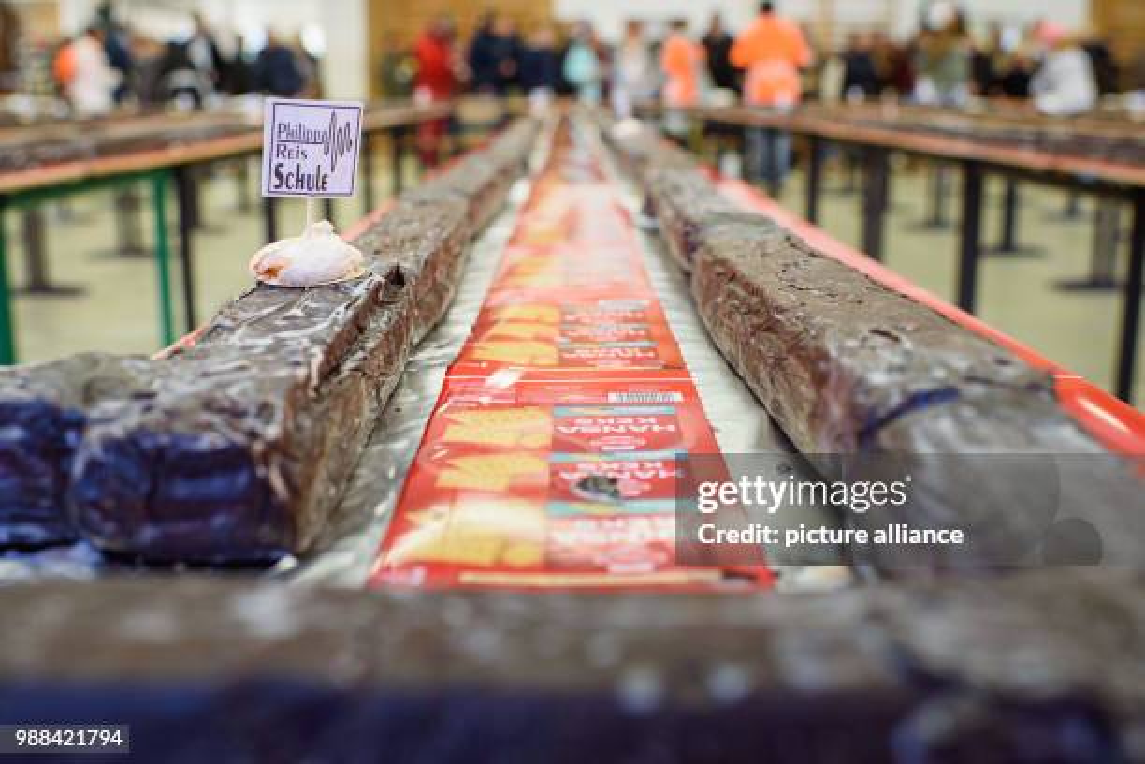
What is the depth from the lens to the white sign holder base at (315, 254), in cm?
142.8
